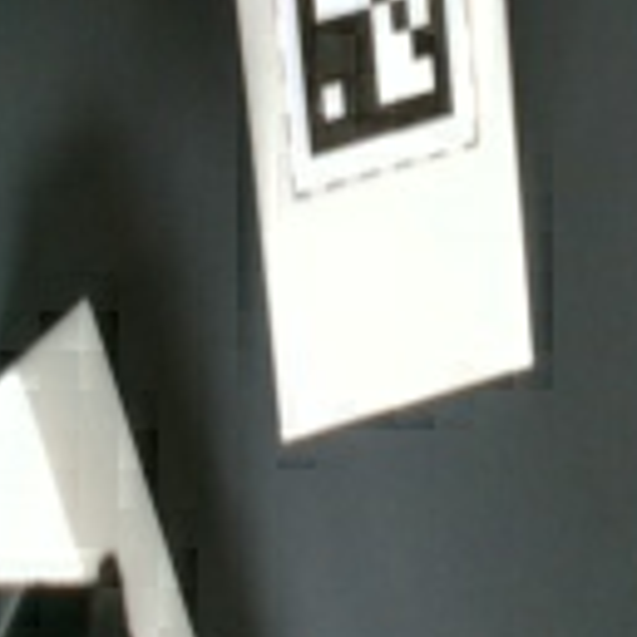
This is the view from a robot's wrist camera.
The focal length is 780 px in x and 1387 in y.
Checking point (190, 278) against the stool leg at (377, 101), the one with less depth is the stool leg at (377, 101).
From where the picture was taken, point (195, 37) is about 13.9 cm away.
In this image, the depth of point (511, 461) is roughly 14.5 cm.
